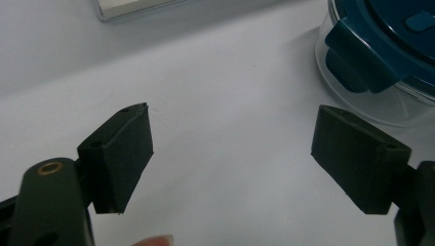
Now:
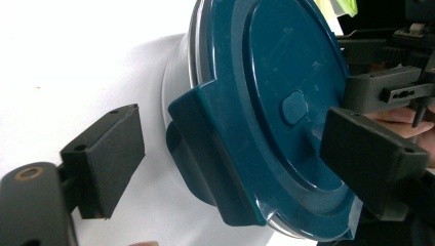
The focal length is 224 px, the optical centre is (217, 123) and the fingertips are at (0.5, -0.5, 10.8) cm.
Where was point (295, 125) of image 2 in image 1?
[424, 31]
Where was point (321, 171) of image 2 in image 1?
out of view
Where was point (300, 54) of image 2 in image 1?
out of view
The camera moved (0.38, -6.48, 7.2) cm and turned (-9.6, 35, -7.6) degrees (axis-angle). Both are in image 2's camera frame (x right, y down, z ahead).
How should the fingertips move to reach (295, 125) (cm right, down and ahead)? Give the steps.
Same point in image 1: (424, 31)
Lens distortion: small
With the camera's turn undone = (424, 31) rotated by (9.6, -35, 7.6) degrees = (262, 32)
Parallax in y = 32 - 125 = -93 px
Pixels from centre = 32 - 123 = -91 px
Depth = (focal length * move down - pixels from centre * move ahead) / parallax = (224 * (-6.48) - (-91) * 7.2) / (-93) = (-1451.52 - (-655.2)) / (-93) = -796.32 / (-93) = 8.6 cm
Right of the camera = (x - centre x) * depth / focal length = (295 - 217) * 8.6 / 224 = 3.0 cm
Down from the camera = (y - centre y) * depth / focal length = (125 - 123) * 8.6 / 224 = 0.1 cm
Offset = (right, down, depth) - fingertips = (3.0, 0.1, 8.6) - (0.5, -0.5, 10.8) = (2.5, 0.6, -2.2) cm
Between the fingers? maybe
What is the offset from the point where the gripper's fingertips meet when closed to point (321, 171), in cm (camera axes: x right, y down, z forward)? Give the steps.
Same point in image 1: out of view, so can't triangulate
Depth by eye: about 9.6 cm
Right of the camera = (x - centre x) * depth / focal length = (321 - 217) * 9.6 / 224 = 4.5 cm
Down from the camera = (y - centre y) * depth / focal length = (171 - 123) * 9.6 / 224 = 2.1 cm
Offset = (right, down, depth) - fingertips = (4.5, 2.1, 9.6) - (0.5, -0.5, 10.8) = (4.0, 2.6, -1.2) cm
Between the fingers? no
